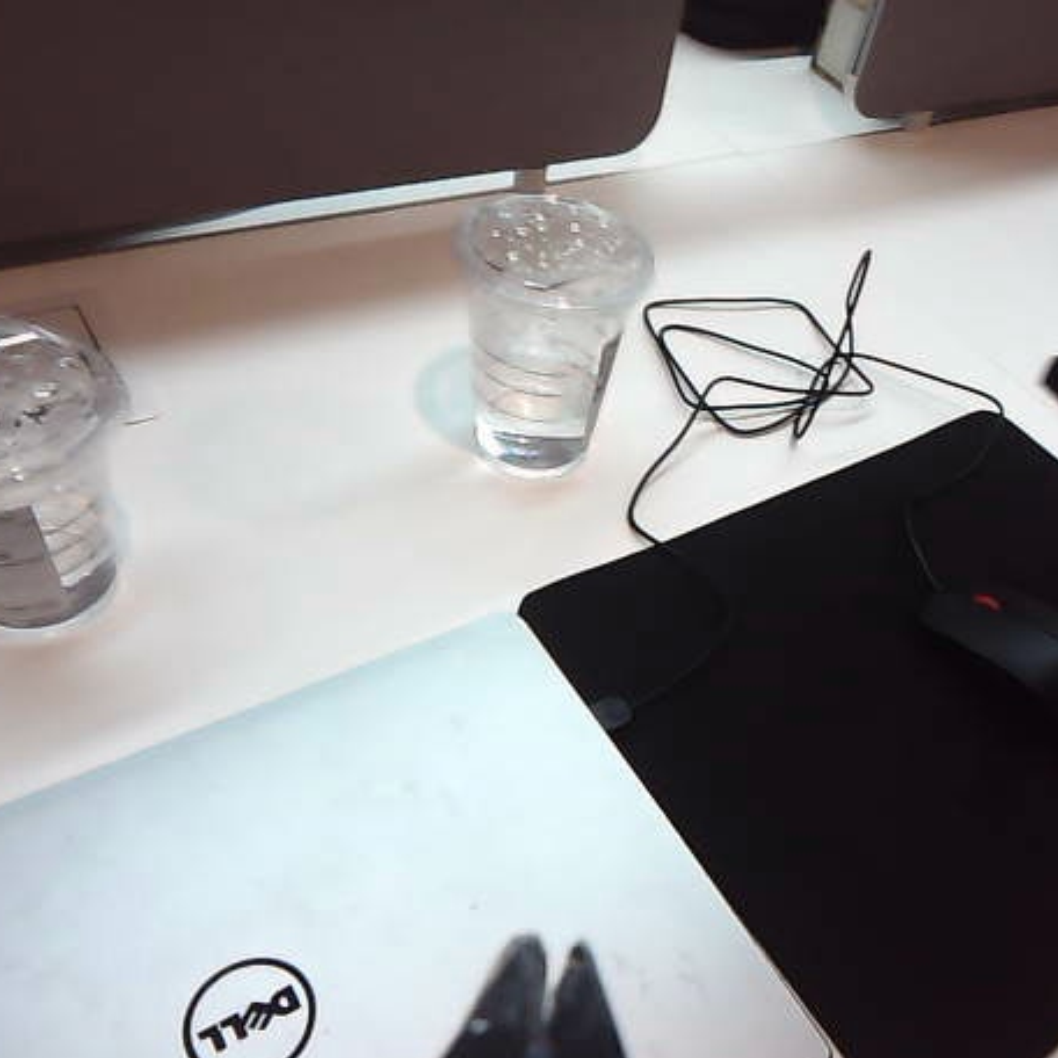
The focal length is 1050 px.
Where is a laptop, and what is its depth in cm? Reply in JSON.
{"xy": [256, 915], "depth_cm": 36.7}
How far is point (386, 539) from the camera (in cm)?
52.0
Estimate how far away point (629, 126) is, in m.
0.766
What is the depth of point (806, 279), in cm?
76.1
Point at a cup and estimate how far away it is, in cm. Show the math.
Location: (555, 265)
Endpoints: (554, 196), (554, 474)
Span in pixels = 474 - 196 = 278 px
True span ≈ 14.2 cm
Distance from the camera = focal length · true span / span in pixels = 1050 · 14.2 / 278 = 53.6 cm
